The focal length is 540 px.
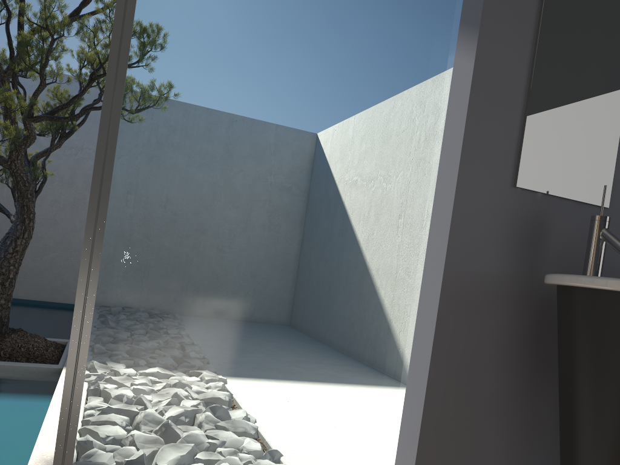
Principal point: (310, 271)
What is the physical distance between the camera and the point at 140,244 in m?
1.28

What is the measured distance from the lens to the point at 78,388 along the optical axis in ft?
4.07

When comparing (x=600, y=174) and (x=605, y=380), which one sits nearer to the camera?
(x=605, y=380)

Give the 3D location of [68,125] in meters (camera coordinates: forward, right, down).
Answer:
(4.17, -1.88, -1.14)

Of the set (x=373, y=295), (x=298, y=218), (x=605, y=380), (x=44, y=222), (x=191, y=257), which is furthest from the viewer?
(x=44, y=222)

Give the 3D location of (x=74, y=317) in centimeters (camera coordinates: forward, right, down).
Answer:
(123, -54, 11)

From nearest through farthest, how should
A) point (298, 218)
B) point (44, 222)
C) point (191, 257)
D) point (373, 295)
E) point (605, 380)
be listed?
point (605, 380)
point (191, 257)
point (298, 218)
point (373, 295)
point (44, 222)

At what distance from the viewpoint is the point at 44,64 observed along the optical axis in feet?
9.70

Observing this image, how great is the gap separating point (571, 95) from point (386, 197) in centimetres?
62

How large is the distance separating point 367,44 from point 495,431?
3.74ft

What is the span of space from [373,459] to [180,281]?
2.47ft

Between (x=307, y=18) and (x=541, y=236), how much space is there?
2.92 ft

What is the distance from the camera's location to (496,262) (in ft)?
4.92

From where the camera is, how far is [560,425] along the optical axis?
4.17 ft

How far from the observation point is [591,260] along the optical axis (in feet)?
4.78

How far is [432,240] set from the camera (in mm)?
1511

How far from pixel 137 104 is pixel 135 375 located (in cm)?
65

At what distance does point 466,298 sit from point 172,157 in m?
0.86

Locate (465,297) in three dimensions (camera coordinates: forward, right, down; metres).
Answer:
(1.47, 0.43, 0.07)

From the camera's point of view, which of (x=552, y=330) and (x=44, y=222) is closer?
(x=552, y=330)

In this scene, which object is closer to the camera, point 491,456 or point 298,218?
point 298,218

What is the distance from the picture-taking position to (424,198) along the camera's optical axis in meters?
1.54

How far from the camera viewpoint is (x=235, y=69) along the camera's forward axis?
1331mm
